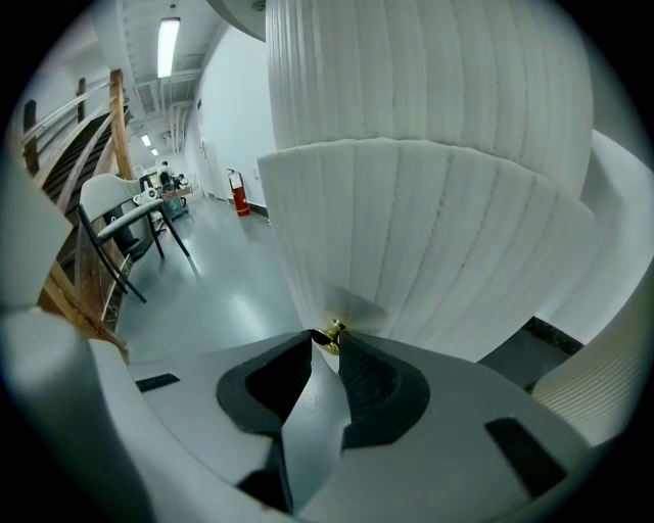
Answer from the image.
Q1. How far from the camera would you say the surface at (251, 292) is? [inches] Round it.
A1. About 24 in.

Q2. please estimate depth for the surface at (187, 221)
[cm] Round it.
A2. About 162 cm.

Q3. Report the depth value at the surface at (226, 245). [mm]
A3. About 975 mm.

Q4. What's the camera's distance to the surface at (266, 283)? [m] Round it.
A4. About 0.67 m.

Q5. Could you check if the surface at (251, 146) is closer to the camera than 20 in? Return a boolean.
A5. False

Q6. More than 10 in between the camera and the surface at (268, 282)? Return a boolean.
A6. True

